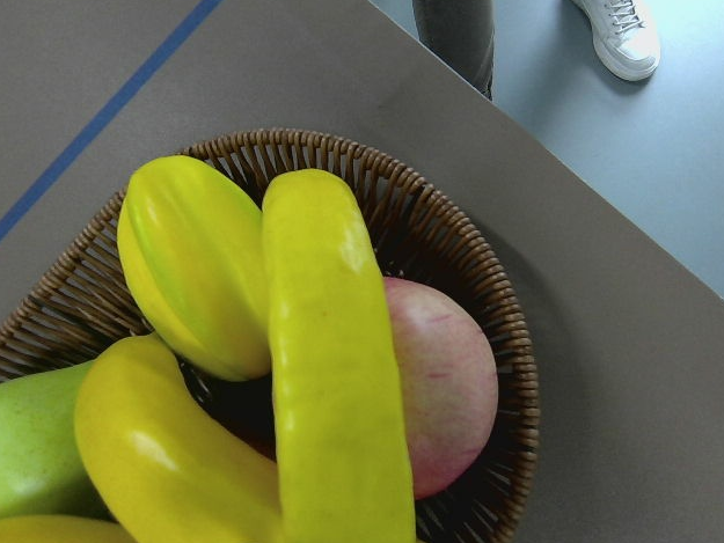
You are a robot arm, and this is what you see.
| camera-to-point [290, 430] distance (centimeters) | 14.1 |
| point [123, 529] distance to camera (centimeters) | 19.5 |
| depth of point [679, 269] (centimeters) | 23.8 |
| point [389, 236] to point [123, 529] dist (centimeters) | 15.8 |
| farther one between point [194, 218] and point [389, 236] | point [389, 236] |
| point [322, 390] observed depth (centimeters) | 14.1 |
